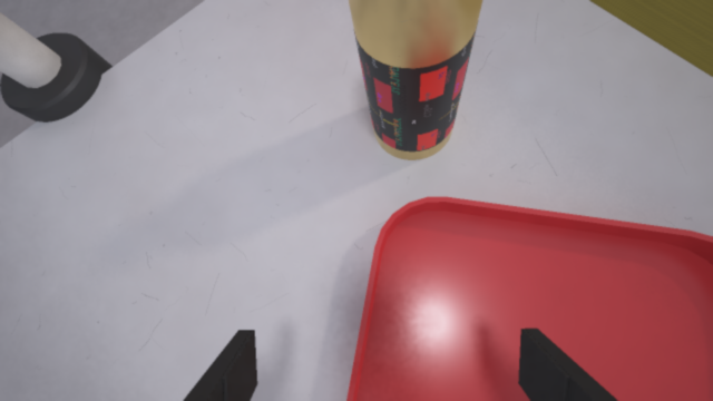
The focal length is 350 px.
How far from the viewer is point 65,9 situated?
1.306 metres

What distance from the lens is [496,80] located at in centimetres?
28.2

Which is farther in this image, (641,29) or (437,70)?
(641,29)

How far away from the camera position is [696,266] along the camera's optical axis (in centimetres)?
21.9

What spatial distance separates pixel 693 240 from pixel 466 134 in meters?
0.151

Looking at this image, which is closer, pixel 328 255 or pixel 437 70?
pixel 437 70

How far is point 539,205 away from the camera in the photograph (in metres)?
0.247

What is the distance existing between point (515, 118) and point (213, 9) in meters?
0.304

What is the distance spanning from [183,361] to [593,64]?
378 millimetres

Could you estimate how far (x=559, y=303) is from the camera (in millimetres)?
224

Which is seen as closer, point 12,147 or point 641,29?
point 12,147

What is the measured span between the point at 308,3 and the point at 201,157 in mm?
177

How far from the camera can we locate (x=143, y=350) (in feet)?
0.837

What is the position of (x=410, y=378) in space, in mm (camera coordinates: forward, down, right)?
(222, 112, 34)

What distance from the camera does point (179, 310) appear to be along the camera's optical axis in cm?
26.0

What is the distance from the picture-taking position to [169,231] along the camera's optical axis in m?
0.282

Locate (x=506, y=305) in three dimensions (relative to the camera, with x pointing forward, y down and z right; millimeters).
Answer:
(228, 68, 97)
